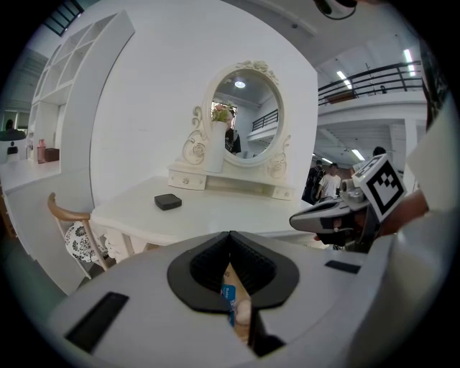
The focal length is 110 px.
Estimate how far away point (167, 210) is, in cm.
27.3
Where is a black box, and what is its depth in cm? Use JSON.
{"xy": [167, 201], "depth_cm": 28.5}
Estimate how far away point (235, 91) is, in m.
0.540
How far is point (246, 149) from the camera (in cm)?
64.8
